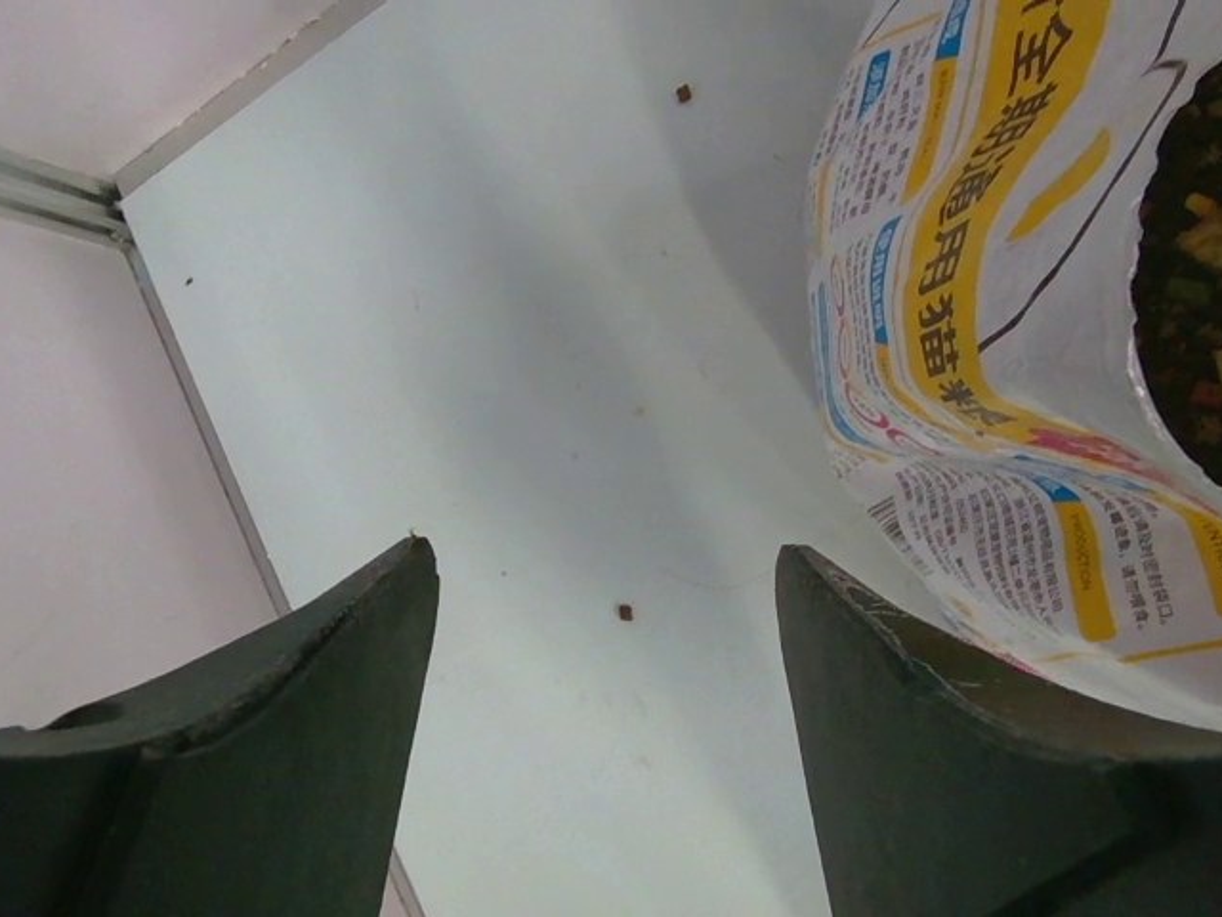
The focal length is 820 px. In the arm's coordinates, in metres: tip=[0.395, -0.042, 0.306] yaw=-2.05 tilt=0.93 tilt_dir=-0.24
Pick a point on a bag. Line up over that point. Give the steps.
Bag: at (1215, 610)
Spot straight below the gripper: (771, 499)
Offset right in the picture ≈ 0.126 m
Offset up in the picture ≈ -0.018 m
Picture right, in the arm's axes = (cos(yaw), sin(yaw)) = (cos(-2.05), sin(-2.05)) = (-0.461, -0.887)
Picture up, in the arm's axes = (-sin(yaw), cos(yaw)) = (0.887, -0.461)
Move = offset right × picture right + offset up × picture up = 0.126 × (-0.461, -0.887) + (-0.018) × (0.887, -0.461) = (-0.074, -0.103) m
Target = tip + move = (0.395, -0.042) + (-0.074, -0.103) = (0.321, -0.145) m
Length of the move = √((-0.074)² + (-0.103)²) = 0.127 m
Lined up before moving (within 0.02 m)? 0.127 ≥ 0.02, so no
